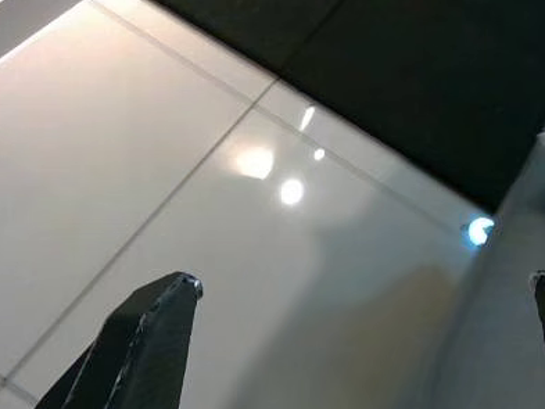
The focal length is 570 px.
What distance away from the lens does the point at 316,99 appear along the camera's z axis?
113.7 centimetres

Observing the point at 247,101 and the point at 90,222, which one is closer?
the point at 90,222

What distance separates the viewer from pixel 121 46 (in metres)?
1.118

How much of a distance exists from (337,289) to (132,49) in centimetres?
60.3

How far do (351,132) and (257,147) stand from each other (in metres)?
0.199

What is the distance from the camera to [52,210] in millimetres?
897

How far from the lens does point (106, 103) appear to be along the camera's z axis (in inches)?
40.60

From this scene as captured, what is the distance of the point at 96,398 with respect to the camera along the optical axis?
0.074 m

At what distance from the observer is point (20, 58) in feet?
3.450

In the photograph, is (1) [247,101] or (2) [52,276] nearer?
(2) [52,276]

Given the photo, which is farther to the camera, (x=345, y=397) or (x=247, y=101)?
(x=247, y=101)

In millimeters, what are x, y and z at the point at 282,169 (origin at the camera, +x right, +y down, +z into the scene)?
(19, -62, 1023)

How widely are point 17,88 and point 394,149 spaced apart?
26.61 inches

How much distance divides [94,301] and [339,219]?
0.413 meters

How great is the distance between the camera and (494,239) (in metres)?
0.601

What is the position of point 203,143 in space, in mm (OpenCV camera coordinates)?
(-119, -106, 1021)

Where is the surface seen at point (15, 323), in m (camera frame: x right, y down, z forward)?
(-0.344, 0.162, 0.797)

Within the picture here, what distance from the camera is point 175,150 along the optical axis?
1.002m

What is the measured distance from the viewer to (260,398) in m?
0.806

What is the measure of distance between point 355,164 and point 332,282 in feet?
0.849

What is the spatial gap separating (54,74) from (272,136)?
39.2cm
